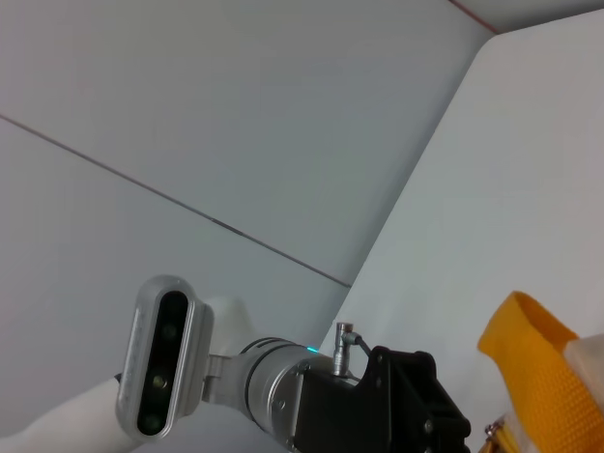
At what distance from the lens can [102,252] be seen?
0.74 meters

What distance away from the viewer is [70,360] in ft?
2.49

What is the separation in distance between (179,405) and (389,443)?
0.495 ft

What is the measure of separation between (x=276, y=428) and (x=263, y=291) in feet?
1.58

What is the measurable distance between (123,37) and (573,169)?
1.709ft

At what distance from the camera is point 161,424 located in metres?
0.34

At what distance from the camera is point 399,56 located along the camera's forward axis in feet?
2.63

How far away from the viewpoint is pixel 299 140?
0.79 metres

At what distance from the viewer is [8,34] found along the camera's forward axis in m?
0.67

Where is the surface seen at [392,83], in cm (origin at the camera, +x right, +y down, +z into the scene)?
(12.5, -19.7, 80.7)

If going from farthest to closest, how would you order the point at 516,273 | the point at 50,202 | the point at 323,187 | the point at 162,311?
the point at 323,187 → the point at 50,202 → the point at 516,273 → the point at 162,311

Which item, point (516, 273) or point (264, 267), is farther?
point (264, 267)

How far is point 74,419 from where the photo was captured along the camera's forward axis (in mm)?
489

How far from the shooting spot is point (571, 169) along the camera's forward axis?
0.53 meters

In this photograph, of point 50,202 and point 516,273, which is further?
point 50,202

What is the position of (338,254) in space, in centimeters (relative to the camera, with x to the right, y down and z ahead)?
(5.2, 4.0, 83.3)

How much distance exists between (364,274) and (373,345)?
137mm
